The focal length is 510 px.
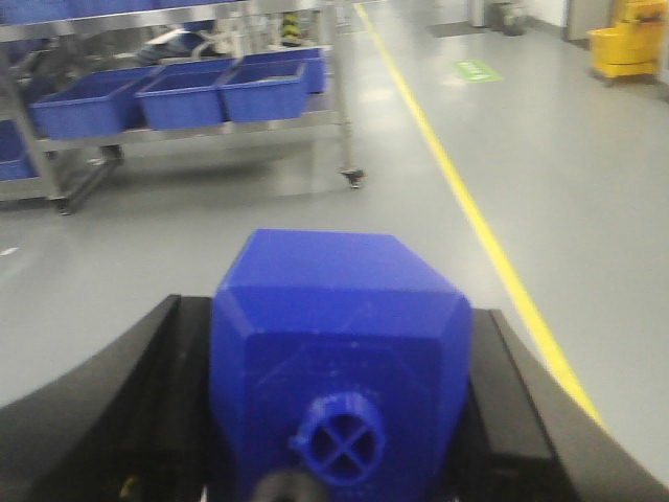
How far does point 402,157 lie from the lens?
266.2 cm

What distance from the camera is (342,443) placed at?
0.250 feet

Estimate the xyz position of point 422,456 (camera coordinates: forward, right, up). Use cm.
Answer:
(8.3, 1.6, -3.7)

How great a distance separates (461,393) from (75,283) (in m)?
2.164

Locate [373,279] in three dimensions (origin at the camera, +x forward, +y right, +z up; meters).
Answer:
(0.088, 0.009, -0.009)

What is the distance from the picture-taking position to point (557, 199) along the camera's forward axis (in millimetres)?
2145

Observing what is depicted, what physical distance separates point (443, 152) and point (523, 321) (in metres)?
1.287

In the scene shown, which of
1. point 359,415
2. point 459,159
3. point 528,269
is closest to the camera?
point 359,415

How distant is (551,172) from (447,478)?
250.0 cm

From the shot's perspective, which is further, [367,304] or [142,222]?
[142,222]

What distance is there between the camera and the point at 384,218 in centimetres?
217.5

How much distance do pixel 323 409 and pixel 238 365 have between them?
0.047ft

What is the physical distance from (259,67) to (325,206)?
78.6 cm

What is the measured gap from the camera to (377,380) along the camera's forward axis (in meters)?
0.078

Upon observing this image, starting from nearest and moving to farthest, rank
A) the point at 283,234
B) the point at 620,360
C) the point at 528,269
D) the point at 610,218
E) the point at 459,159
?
the point at 283,234 → the point at 620,360 → the point at 528,269 → the point at 610,218 → the point at 459,159

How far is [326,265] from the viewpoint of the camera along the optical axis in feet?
0.311

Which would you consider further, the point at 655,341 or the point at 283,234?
the point at 655,341

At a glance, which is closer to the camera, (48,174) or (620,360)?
(620,360)

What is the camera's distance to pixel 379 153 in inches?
108.10

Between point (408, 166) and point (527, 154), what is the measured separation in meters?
0.579

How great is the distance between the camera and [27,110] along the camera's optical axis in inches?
94.09

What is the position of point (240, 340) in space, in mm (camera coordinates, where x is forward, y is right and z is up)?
(76, -12, -17)

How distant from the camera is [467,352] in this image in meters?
0.087
